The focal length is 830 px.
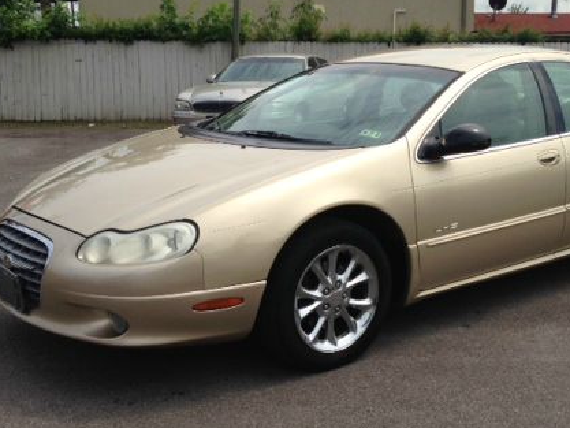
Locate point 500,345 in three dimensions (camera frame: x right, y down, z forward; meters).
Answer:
(1.08, 0.66, 4.12)

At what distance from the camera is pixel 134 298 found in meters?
3.41

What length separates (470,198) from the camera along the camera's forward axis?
4.19 m

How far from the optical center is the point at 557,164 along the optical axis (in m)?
4.56

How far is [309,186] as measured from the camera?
3706 mm

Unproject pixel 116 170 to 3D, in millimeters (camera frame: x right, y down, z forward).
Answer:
(-842, -221, 4228)

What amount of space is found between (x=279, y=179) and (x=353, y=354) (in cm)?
91

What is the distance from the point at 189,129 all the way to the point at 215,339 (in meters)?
1.75

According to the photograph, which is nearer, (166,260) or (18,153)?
(166,260)

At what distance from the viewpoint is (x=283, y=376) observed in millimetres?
3801

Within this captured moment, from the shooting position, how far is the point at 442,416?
11.0 ft

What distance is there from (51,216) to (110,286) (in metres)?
0.61

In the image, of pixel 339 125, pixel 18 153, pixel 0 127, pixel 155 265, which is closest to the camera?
pixel 155 265

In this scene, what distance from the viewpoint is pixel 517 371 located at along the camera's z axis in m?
3.79

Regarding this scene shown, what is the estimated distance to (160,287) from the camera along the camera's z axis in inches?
134

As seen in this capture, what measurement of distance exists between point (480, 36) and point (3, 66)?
1040 cm

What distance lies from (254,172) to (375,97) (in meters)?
1.05

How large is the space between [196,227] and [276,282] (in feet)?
1.42

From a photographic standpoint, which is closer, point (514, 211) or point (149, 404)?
point (149, 404)

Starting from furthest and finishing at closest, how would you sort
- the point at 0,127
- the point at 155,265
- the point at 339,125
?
1. the point at 0,127
2. the point at 339,125
3. the point at 155,265

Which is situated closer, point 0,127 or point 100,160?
point 100,160

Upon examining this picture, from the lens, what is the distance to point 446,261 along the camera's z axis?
4184 millimetres

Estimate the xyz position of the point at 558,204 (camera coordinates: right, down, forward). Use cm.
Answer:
(154, -5, 459)
